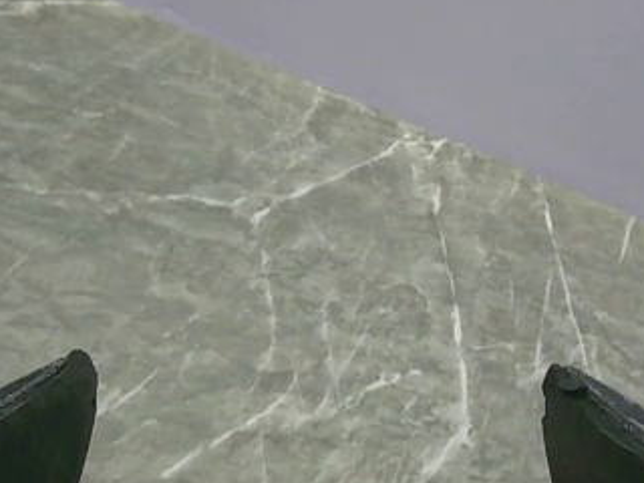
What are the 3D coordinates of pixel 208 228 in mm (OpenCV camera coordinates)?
(-68, -7, 479)

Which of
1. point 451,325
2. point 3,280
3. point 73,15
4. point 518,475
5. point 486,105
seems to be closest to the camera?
point 3,280

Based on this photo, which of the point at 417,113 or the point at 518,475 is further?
the point at 417,113

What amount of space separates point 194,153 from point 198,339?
14.1cm

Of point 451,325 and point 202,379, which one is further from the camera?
point 451,325

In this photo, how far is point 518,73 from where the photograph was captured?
0.585 metres

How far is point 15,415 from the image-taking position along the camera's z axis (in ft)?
0.379

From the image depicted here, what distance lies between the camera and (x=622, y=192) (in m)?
0.646

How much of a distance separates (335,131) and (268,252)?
0.136 m

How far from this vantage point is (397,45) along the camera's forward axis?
1.910 ft

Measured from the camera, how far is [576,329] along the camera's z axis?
1.783 feet

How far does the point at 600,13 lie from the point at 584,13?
11 mm

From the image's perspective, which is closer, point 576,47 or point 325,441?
point 325,441

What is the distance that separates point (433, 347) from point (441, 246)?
88 millimetres

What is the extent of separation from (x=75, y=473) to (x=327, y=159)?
0.431 metres

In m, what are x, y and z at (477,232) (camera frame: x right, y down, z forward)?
(0.113, -0.006, 0.568)

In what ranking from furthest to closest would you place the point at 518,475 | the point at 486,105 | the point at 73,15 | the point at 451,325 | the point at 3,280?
the point at 486,105 > the point at 73,15 > the point at 451,325 > the point at 518,475 > the point at 3,280

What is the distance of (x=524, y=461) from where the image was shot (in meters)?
0.453

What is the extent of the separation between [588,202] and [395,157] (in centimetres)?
17.8

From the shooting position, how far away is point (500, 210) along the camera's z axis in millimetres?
594

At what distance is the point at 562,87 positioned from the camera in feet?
1.929

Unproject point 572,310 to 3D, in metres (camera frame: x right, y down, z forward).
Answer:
(0.178, 0.050, 0.552)

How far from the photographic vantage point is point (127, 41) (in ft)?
1.832
